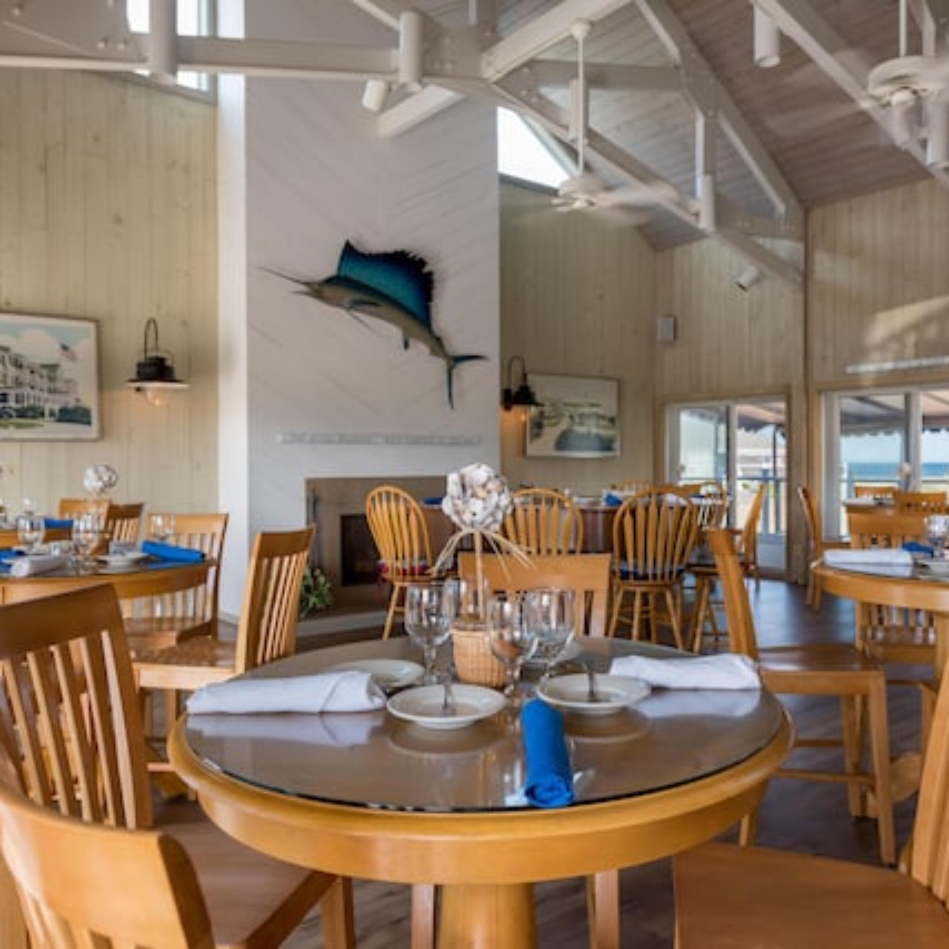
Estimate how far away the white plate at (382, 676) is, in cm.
163.7
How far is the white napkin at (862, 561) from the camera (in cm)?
300.5
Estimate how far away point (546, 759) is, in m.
1.080
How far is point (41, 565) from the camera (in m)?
3.000
